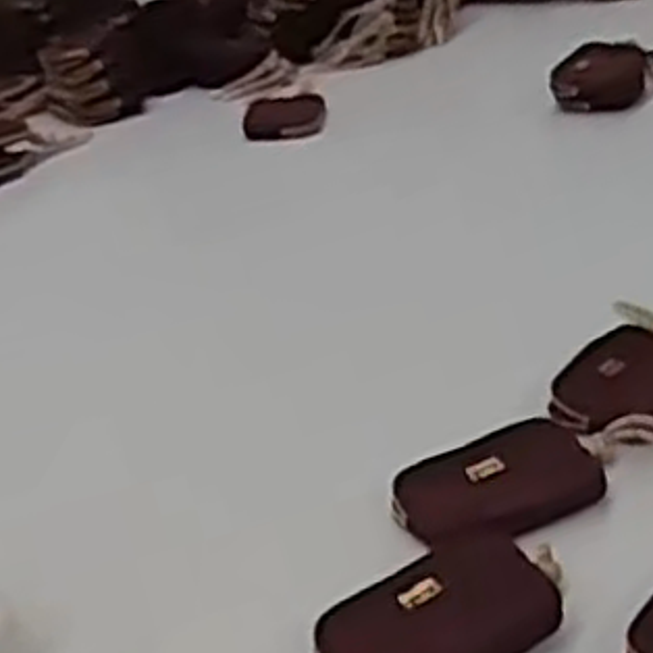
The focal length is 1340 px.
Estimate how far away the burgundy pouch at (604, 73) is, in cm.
140.7
